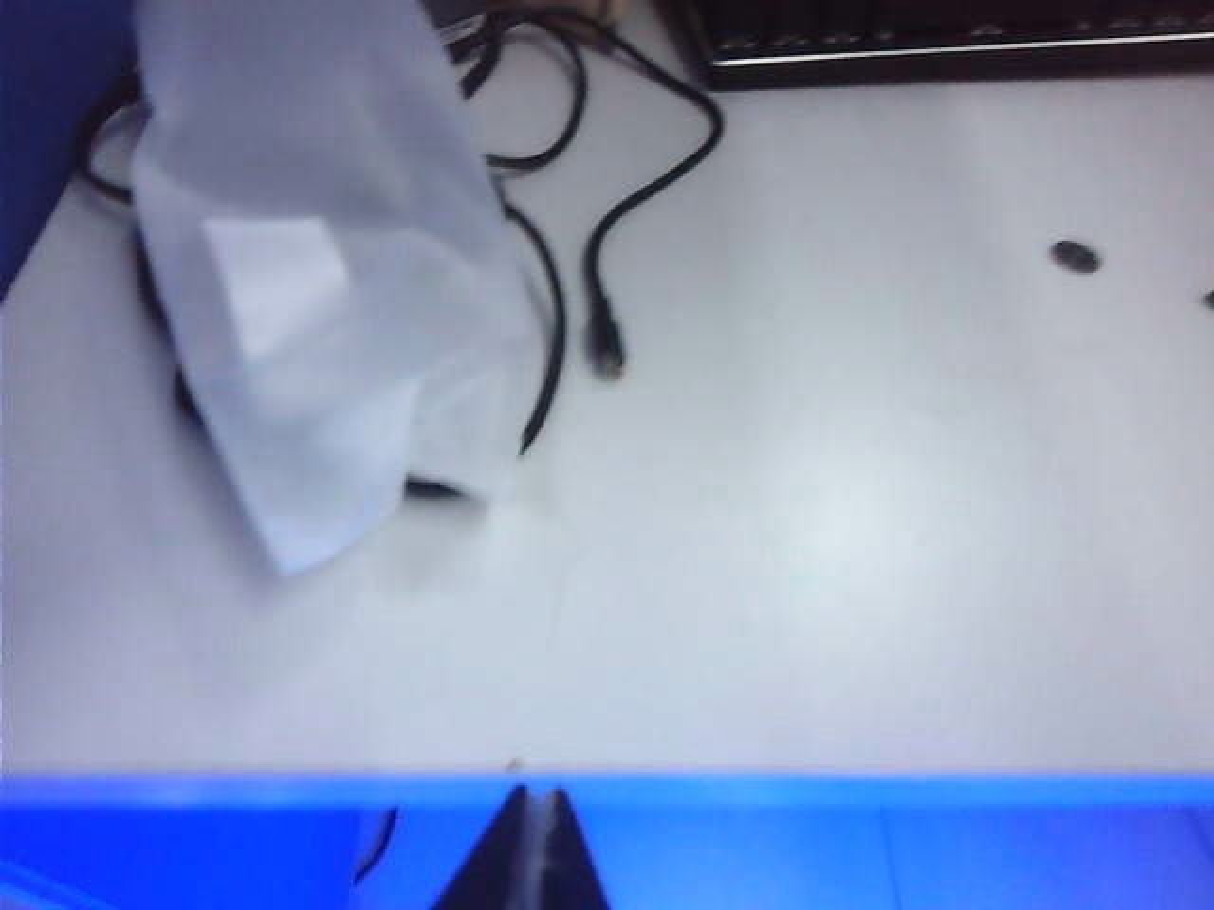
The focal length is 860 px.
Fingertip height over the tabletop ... 4.3in
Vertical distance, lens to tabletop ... 8.2in
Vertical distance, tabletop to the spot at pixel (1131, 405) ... 0.0in
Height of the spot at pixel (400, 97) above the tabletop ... 1.8in
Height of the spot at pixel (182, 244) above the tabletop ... 1.3in
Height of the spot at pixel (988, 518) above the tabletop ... 0.0in
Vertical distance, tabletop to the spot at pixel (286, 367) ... 1.3in
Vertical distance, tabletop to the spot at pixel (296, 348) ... 1.3in
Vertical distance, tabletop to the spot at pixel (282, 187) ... 1.3in
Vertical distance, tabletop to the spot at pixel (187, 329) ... 1.3in
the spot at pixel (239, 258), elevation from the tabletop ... 1.2in
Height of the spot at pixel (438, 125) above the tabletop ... 1.7in
